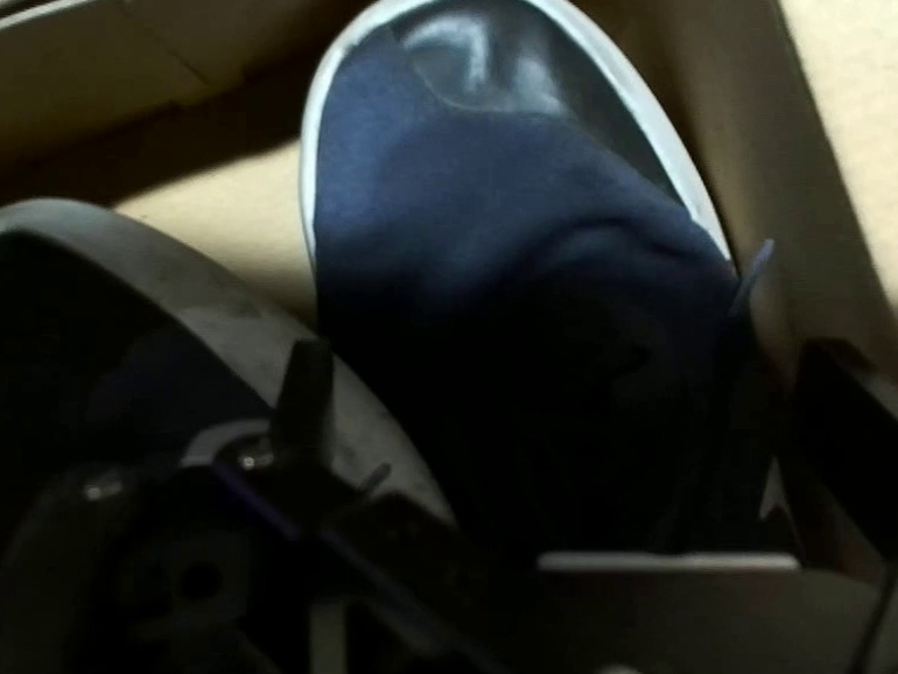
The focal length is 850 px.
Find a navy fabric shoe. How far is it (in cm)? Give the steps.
Pixel: (527, 278)
Edges: (318, 306), (723, 238)
Size in the image = sqrt((723 - 318)**2 + (306 - 238)**2) = 411 px
Actual size ~ 10.2 cm
Distance = focal length * actual size / size in the image = 850 * 10.2 / 411 = 21.1 cm
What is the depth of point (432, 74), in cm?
19.0
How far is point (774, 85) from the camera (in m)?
0.165
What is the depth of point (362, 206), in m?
0.210
